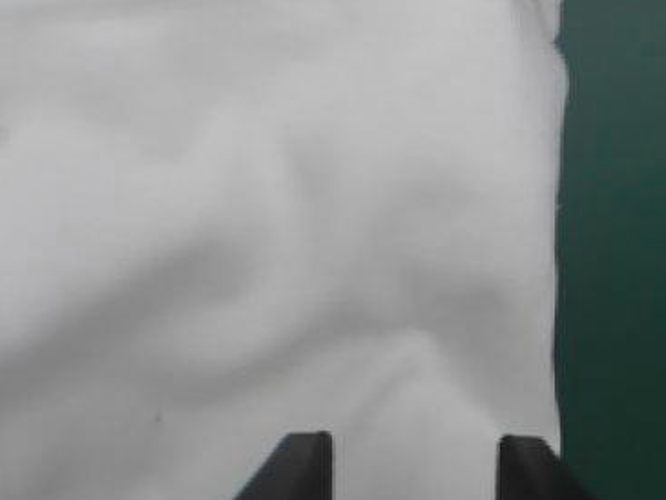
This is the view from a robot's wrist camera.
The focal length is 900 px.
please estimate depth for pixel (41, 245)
18.2 cm

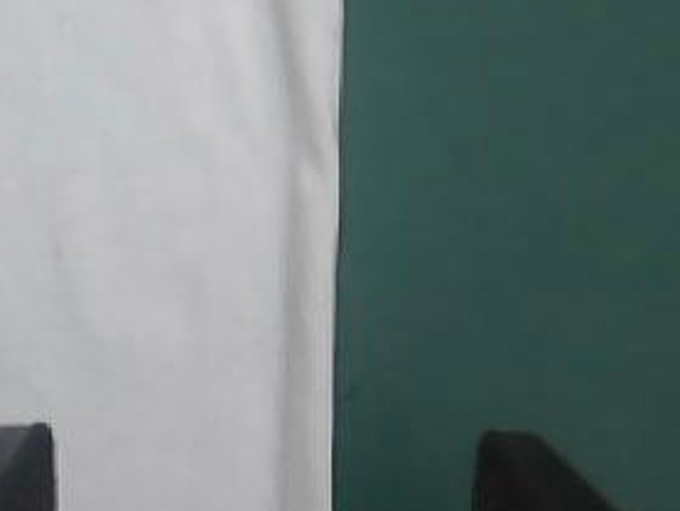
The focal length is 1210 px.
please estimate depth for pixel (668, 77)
36.5 cm

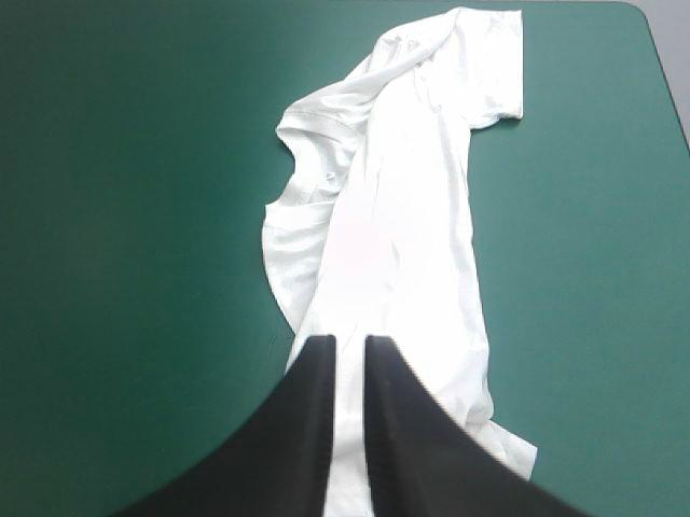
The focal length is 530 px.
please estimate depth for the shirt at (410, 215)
51.0 cm

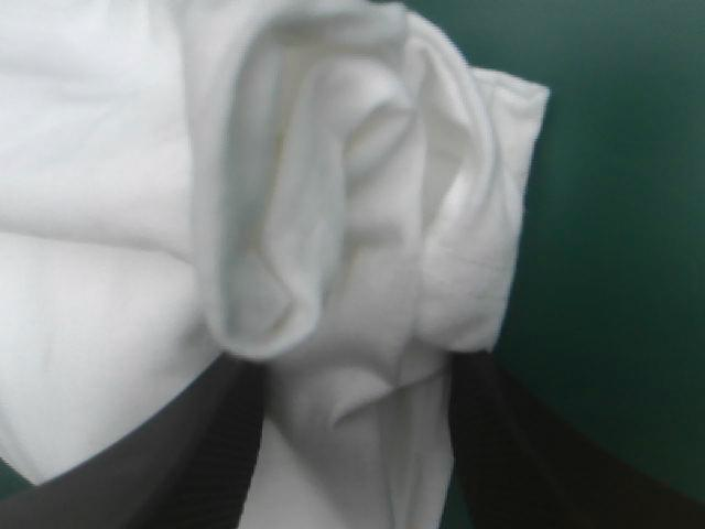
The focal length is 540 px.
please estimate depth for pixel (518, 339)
11.6 cm

